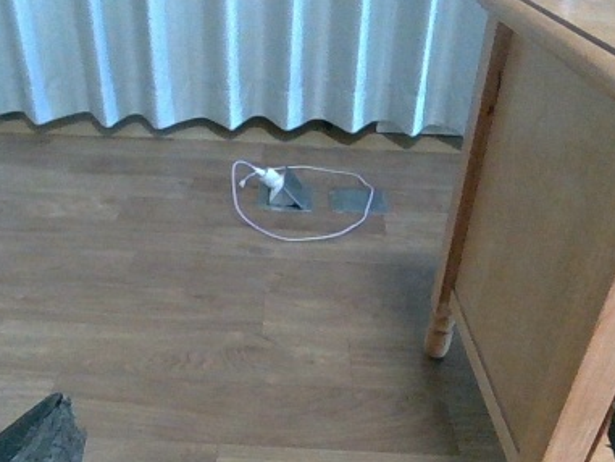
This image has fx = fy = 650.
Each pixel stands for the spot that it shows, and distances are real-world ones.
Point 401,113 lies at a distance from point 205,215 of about 68cm.
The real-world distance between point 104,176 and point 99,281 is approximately 46cm.
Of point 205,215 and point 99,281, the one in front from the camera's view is point 99,281.
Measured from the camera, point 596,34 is 49cm away.
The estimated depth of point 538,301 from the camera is 58cm.
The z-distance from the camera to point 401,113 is 176cm.
